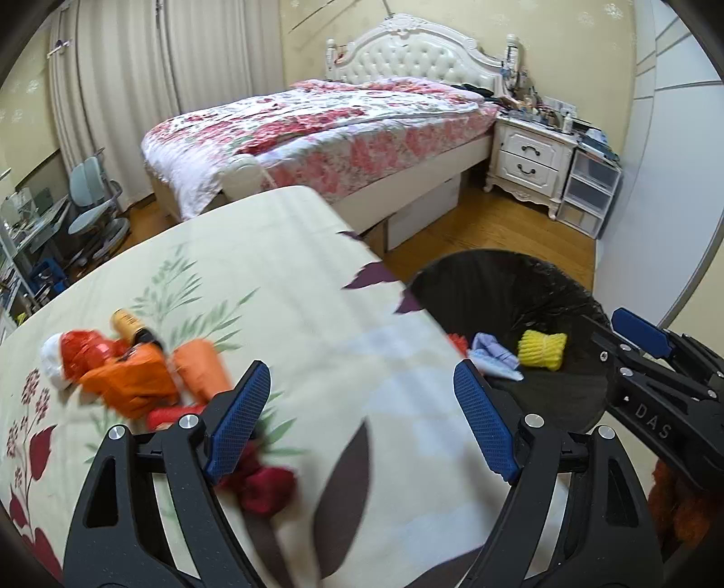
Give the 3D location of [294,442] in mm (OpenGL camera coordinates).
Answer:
(-37, -81, -132)

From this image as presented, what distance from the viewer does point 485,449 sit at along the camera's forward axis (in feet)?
0.255

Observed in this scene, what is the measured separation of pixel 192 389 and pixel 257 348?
5.3 centimetres

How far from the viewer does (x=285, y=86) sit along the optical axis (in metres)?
2.476

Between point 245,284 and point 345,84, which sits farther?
point 345,84

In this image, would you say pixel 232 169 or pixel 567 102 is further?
pixel 567 102

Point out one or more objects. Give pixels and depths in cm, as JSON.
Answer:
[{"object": "blurred dark red crumpled wad", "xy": [266, 489], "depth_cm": 10.0}, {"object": "cream floral-print tablecloth", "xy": [293, 281], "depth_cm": 22.1}]

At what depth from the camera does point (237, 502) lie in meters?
0.104

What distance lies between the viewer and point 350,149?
2.316 feet

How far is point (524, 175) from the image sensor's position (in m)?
1.422

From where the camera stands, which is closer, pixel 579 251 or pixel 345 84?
pixel 579 251

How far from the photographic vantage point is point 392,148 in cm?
83.3

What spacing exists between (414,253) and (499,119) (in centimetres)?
105.1

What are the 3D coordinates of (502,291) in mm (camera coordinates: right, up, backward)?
(195, 2, -358)

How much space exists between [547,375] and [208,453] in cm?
36.7

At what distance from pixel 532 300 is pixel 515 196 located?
157.6cm

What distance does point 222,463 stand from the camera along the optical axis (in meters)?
0.064

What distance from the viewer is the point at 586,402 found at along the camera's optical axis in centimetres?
20.2
